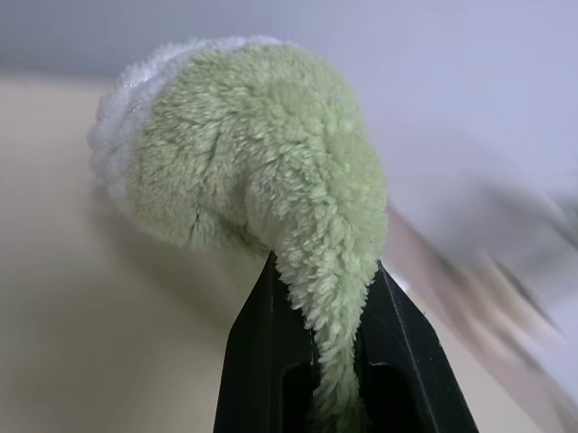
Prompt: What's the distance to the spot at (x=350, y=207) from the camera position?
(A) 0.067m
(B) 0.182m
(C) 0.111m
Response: A

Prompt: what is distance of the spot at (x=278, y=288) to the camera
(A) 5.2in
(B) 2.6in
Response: B

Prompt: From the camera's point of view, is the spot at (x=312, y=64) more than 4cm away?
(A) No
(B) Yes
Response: B

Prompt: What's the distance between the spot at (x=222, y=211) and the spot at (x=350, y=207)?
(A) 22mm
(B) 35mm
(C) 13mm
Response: B

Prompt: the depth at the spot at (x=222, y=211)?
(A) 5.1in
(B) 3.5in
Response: B

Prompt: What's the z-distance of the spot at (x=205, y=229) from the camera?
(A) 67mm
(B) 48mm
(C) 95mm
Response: C

